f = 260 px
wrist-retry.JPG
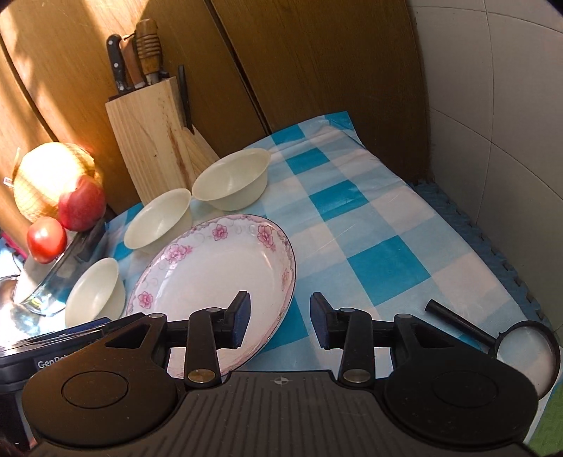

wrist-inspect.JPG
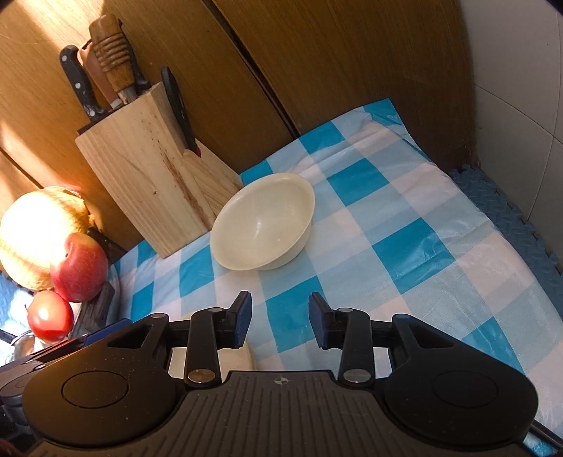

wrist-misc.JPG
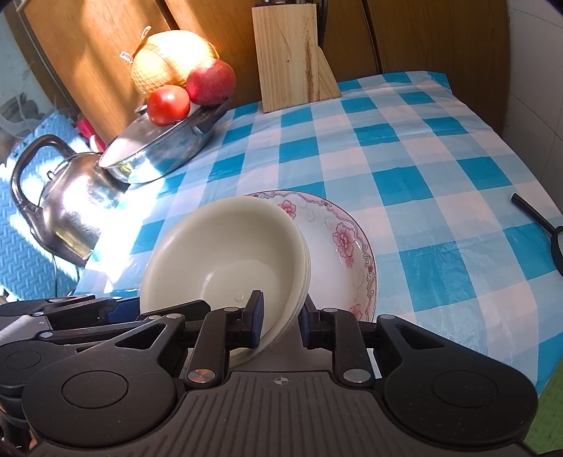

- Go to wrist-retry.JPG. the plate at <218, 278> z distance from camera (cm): 26.2
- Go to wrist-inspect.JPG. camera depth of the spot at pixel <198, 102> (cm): 30.1
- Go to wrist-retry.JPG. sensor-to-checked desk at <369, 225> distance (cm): 25.3
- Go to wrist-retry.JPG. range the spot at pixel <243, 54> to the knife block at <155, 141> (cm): 20.6
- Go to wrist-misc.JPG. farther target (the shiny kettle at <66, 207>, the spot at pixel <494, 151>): shiny kettle at <66, 207>
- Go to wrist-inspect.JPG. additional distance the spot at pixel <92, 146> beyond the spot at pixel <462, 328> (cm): 7.9
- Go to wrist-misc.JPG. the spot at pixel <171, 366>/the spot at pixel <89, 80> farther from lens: spot at pixel <89, 80>
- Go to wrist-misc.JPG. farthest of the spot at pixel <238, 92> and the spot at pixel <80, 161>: spot at pixel <238, 92>
